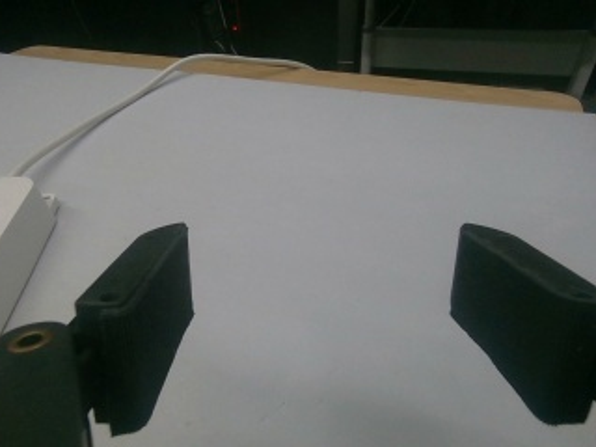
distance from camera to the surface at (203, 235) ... 24.7 centimeters
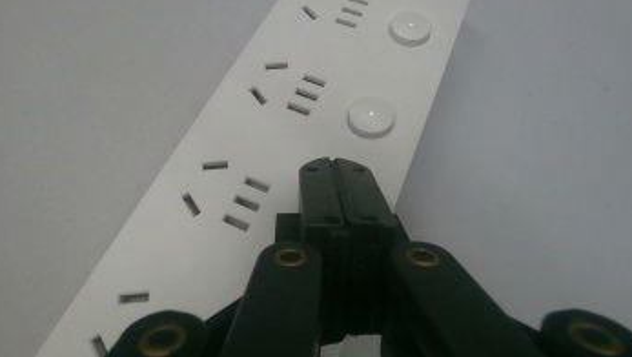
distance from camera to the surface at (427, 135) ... 16.5 centimeters
